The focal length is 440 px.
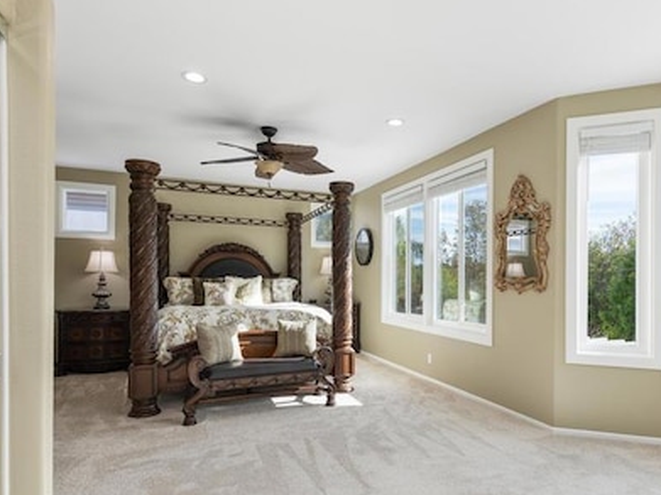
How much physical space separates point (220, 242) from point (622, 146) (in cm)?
556

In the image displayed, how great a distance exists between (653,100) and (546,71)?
0.91 m

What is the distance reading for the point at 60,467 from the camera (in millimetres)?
2985

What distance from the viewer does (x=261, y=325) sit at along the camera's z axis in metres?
4.97

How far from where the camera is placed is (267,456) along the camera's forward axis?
3.04 m

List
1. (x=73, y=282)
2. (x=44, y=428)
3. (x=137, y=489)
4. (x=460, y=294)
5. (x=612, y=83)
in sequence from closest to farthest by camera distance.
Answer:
(x=44, y=428)
(x=137, y=489)
(x=612, y=83)
(x=460, y=294)
(x=73, y=282)

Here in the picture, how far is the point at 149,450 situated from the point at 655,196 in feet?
13.5

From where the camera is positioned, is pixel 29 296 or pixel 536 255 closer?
pixel 29 296

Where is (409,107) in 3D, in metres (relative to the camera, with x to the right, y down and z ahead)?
(0.71, -1.19, 3.84)

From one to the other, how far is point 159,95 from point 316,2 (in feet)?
6.16

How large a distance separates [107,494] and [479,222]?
3.79 metres

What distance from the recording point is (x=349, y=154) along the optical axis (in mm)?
5329

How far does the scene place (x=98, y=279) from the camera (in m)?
6.55

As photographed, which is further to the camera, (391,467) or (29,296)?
(391,467)

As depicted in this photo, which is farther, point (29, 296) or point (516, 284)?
point (516, 284)

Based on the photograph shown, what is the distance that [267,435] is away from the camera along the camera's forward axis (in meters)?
3.49

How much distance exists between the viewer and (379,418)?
12.4ft

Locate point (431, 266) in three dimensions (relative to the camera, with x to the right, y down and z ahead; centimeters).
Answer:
(125, 24, 526)

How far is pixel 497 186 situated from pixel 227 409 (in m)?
3.32

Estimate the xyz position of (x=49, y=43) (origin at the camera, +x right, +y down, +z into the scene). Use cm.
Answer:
(-95, -69, 172)

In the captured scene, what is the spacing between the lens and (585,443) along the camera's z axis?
9.90ft

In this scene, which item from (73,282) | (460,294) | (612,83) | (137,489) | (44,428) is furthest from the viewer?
(73,282)

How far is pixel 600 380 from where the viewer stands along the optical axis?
3.16 meters
